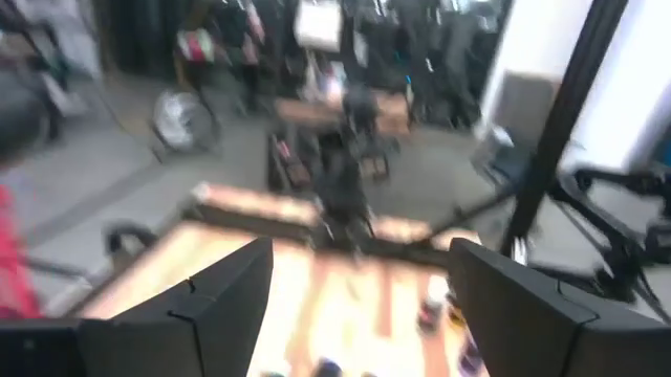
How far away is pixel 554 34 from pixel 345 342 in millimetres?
4124

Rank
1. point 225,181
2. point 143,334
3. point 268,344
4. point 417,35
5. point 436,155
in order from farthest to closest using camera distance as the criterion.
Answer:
point 436,155 > point 417,35 > point 225,181 > point 268,344 > point 143,334

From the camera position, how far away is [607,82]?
3427 millimetres

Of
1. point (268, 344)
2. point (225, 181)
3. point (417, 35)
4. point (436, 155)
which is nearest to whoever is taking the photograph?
point (268, 344)

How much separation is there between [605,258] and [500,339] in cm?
84.8

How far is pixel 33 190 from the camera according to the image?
7.857 feet

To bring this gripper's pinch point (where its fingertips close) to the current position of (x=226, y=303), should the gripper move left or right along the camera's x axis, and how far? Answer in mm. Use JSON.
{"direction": "left", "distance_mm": 32}

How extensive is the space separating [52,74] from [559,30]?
5.07 meters

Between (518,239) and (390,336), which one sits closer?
(390,336)

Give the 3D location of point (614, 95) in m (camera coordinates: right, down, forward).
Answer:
(2.831, -0.980, 3.428)

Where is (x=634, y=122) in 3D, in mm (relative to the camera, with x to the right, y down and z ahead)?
(3025, -711, 3418)

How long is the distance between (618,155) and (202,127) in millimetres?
4265

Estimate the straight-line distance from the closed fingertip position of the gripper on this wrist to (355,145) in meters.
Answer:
0.47

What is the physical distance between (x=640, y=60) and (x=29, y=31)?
5.69 metres

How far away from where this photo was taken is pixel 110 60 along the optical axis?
4227mm

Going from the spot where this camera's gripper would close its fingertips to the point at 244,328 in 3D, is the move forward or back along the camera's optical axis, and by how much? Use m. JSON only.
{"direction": "back", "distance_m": 0.030}

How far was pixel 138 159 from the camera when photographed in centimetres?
305.4

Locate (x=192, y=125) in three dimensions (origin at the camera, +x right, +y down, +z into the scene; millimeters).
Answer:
(-1350, -619, 3144)

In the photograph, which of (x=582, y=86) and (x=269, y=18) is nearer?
(x=582, y=86)

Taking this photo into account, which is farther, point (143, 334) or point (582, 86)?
point (582, 86)

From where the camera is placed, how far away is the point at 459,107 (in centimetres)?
191.0

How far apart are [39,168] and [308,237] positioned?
3021 mm

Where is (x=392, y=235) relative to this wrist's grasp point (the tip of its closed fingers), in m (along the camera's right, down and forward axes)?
(0.124, 0.087, 0.723)

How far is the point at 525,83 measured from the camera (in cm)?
295.9

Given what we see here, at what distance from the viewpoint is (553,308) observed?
2.55 inches

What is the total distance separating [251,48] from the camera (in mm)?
3786

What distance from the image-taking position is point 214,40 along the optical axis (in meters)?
3.70
